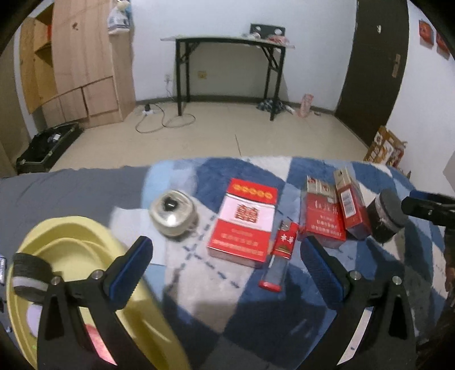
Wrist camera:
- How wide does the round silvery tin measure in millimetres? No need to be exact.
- 46 mm
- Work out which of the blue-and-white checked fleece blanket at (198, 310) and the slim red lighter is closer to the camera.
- the blue-and-white checked fleece blanket
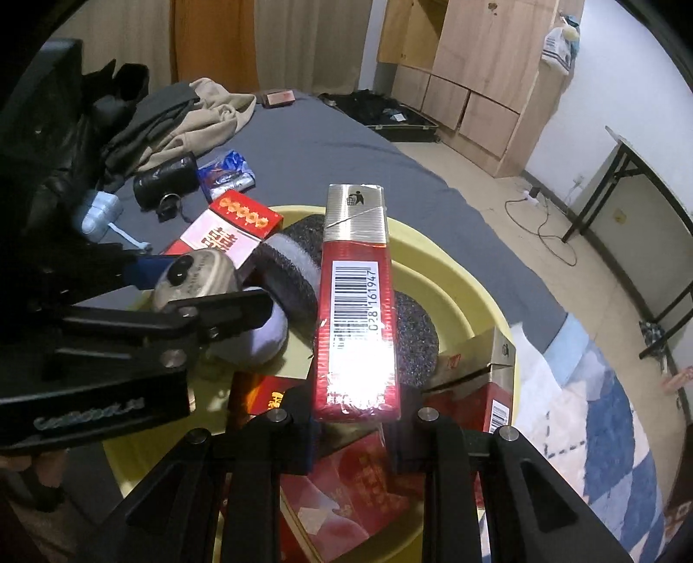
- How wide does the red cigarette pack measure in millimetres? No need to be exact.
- 25 mm
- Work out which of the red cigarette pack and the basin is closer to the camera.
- the red cigarette pack
